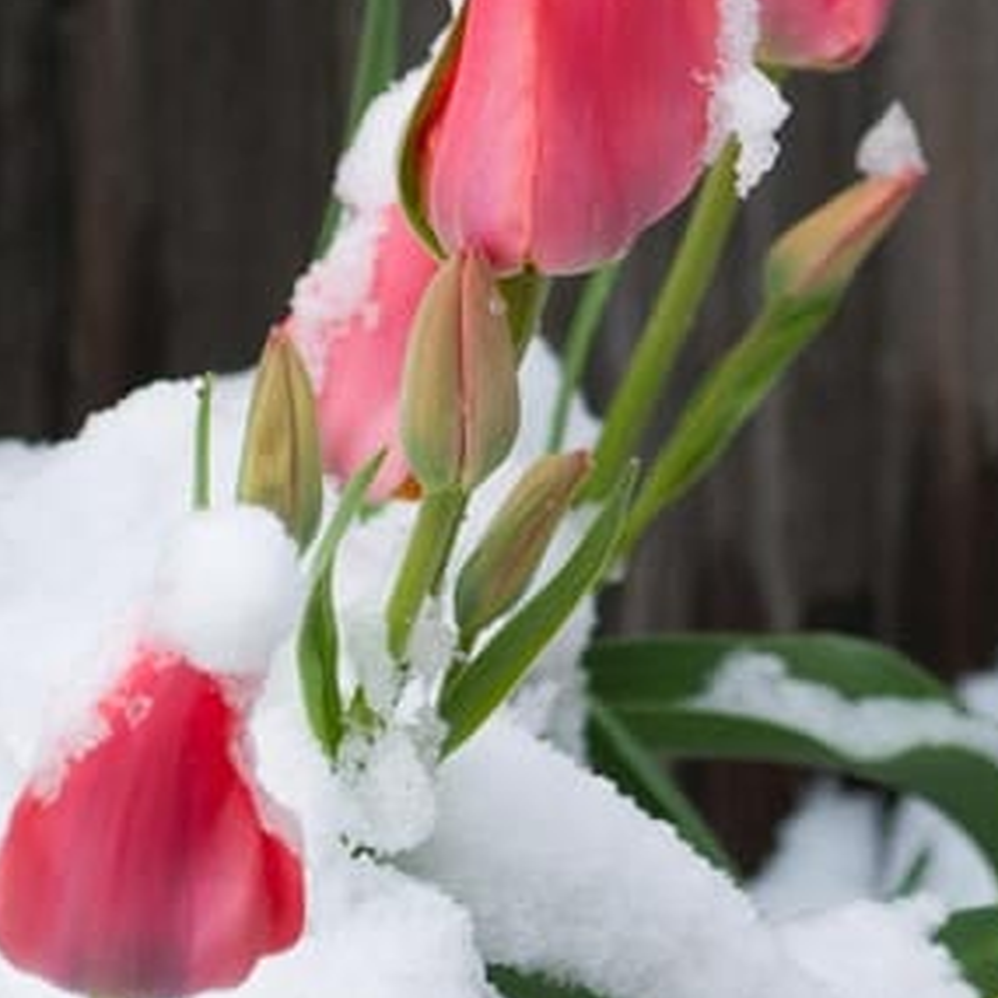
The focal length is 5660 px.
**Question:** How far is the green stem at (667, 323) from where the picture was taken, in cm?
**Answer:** Roughly 86.3 cm.

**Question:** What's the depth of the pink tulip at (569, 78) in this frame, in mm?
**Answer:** Close to 705 mm.

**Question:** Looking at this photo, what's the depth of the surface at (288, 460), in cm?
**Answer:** It's 71.9 cm away.

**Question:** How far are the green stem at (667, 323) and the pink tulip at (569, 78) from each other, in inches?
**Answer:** Best guess: 6.3 in.

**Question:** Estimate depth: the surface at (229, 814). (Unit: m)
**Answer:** 0.661 m or so.

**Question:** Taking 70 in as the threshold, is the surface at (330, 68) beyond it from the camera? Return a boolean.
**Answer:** false

